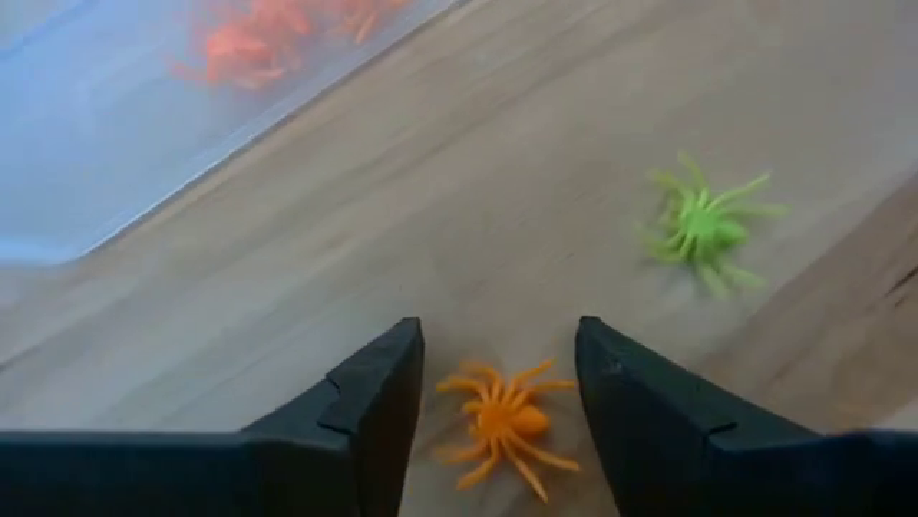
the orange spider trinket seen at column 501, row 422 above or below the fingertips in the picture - Below.
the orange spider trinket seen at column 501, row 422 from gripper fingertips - 0.018 m.
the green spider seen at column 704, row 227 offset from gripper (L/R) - 0.049 m to the right.
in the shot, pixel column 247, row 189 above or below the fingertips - Above.
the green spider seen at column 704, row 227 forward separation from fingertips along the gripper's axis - 0.012 m.
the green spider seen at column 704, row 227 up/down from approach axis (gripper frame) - 0.025 m up.
